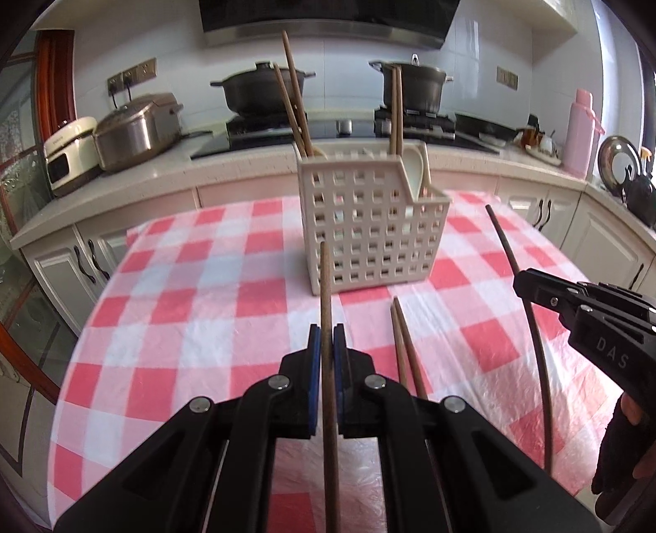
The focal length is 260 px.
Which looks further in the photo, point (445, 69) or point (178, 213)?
point (445, 69)

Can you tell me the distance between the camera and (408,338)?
22.5 centimetres

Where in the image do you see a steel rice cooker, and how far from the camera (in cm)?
(135, 130), 48.1 cm

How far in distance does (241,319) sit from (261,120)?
0.549 metres

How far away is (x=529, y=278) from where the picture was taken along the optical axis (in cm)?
12.9

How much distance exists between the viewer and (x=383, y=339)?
0.752 ft

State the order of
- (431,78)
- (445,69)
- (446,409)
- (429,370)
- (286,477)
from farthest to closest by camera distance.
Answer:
1. (445,69)
2. (431,78)
3. (429,370)
4. (286,477)
5. (446,409)

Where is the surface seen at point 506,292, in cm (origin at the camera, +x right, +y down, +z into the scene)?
(23.0, 3.3, 27.0)

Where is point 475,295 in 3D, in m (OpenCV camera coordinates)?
(0.177, 0.035, 0.270)

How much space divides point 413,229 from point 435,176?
35.1 cm

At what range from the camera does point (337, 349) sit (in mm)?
105

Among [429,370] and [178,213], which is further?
[178,213]

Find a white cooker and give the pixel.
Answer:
[69, 152]

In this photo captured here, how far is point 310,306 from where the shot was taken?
26.4cm

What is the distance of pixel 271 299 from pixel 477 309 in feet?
0.761

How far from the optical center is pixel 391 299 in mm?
270

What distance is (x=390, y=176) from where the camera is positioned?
0.658 ft

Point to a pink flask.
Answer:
(582, 130)

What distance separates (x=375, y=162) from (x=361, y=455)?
8.77 inches

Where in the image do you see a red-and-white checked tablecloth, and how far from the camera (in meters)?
(196, 287), 0.288 meters

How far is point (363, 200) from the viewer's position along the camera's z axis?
21.2 cm
